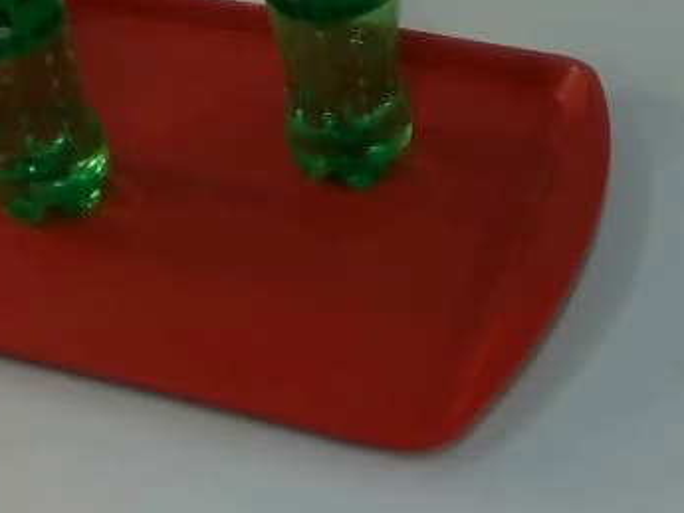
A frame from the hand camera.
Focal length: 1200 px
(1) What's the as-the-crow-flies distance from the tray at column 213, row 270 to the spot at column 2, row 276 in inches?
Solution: 4 inches
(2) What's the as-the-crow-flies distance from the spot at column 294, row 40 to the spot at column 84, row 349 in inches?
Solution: 6 inches
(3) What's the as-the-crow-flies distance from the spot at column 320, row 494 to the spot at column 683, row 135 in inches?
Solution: 11 inches
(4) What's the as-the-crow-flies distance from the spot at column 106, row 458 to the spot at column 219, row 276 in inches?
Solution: 4 inches
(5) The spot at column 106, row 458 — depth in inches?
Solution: 19 inches
